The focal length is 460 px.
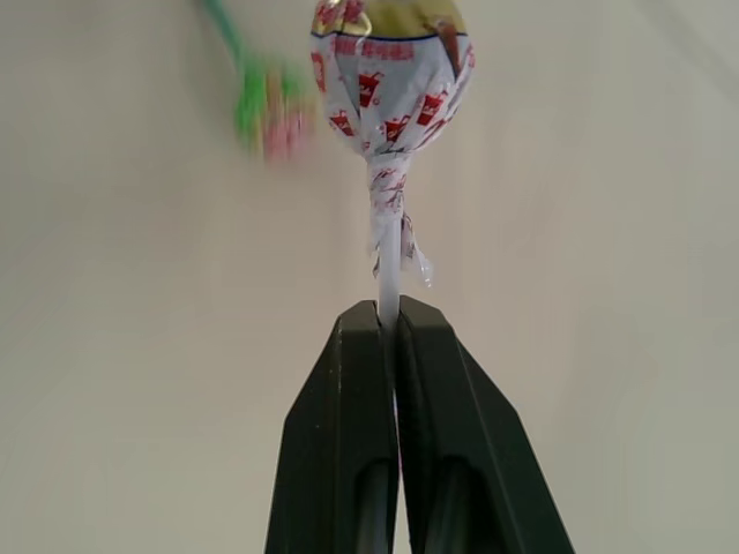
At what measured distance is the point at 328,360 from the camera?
75 millimetres

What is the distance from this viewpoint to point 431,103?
0.091 metres

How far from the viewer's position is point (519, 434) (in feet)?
0.207

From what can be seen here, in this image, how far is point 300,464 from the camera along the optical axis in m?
0.060

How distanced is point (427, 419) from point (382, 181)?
53 mm

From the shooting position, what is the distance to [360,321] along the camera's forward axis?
0.083 metres

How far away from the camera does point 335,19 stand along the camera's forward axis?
9.1cm

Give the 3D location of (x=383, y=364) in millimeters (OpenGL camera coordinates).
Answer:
(3, -14, -71)

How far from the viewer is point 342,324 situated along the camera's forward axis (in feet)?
0.264

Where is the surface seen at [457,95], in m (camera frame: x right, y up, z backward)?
(0.020, 0.038, -0.094)

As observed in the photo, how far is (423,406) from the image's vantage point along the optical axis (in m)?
0.064

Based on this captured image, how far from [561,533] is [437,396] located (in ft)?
0.073

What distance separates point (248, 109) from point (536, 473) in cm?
13.7

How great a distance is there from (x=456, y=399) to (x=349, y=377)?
0.016 metres

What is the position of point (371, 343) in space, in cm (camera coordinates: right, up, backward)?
(0.1, -1.1, -7.4)

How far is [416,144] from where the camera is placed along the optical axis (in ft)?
0.313
